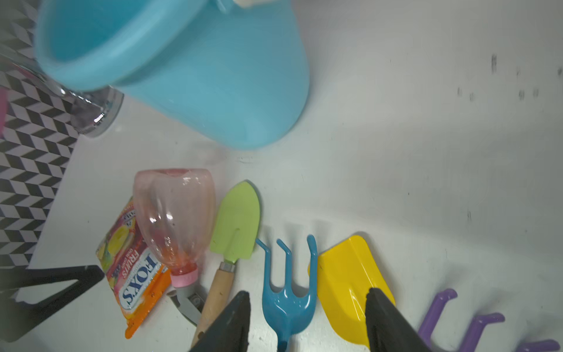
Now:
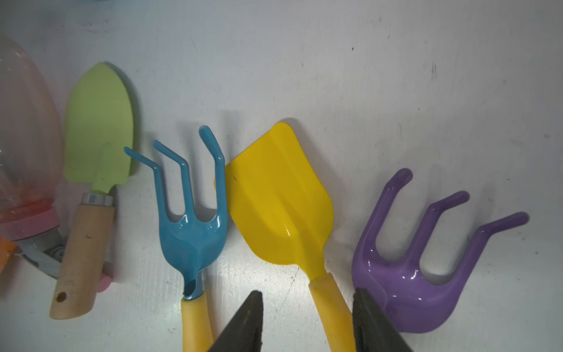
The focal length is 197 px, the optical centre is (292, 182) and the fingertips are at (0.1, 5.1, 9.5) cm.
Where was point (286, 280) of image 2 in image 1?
out of view
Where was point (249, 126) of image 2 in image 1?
[333, 232]
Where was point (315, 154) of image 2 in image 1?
[380, 260]
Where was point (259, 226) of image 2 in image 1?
[337, 308]
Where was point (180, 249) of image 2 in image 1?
[276, 314]
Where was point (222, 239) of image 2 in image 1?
[310, 314]
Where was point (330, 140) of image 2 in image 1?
[392, 252]
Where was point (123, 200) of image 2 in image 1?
[240, 269]
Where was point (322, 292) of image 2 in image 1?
out of view
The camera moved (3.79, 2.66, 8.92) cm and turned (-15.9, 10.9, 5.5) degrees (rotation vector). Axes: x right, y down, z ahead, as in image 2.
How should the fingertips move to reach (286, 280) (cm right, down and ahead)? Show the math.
Match in image 1: out of view, so can't triangulate
Depth ≈ 14.8 cm
Right of the camera ≈ -0.4 cm
Down from the camera ≈ 6.9 cm
Offset = (right, down, depth) - fingertips = (-0.4, 6.9, 14.8) - (0.1, 5.1, 9.5) = (-0.5, 1.8, 5.3) cm
Between the fingers? no
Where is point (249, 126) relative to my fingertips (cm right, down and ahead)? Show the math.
Match in image 1: (333, 232)
Lens distortion: small, but non-square pixels can throw off triangulation
Depth ≈ 14.9 cm
Right of the camera ≈ -3.3 cm
Down from the camera ≈ -4.0 cm
Offset = (right, down, depth) - fingertips = (-3.3, -4.0, 14.9) - (0.1, 5.1, 9.5) = (-3.4, -9.1, 5.4) cm
Between the fingers? no
